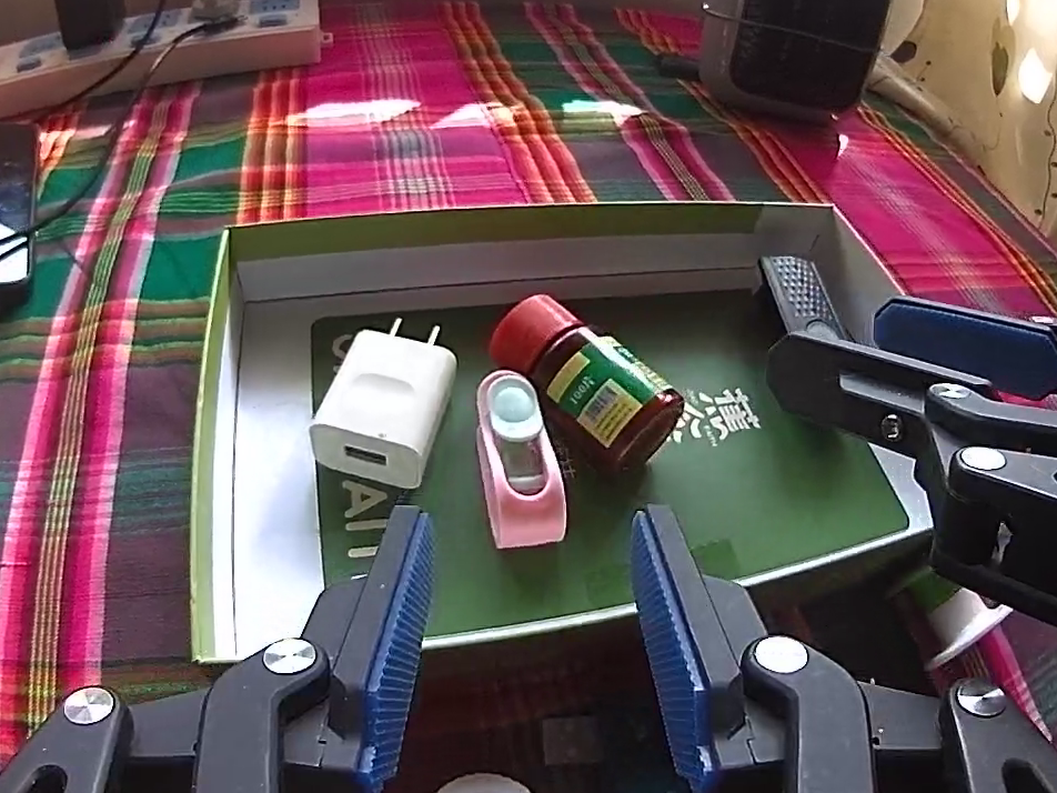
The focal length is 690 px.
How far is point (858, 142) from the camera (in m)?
0.408
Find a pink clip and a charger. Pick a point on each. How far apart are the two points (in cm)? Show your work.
Pink clip: pixel (524, 467), depth ≈ 18.2 cm
Charger: pixel (385, 411), depth ≈ 18.5 cm
Difference across the image ≈ 4.1 cm
Depth difference = 18.5 − 18.2 = 0.3 cm
Straight-line distance = √(difference across the image² + depth difference²) = √(4.1² + 0.3²) = 4.1 cm
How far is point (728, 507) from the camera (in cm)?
20.1
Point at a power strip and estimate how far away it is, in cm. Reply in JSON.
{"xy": [141, 61], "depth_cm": 33.8}
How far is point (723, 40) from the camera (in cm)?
37.3
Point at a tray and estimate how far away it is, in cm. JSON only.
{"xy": [213, 394], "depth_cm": 17.6}
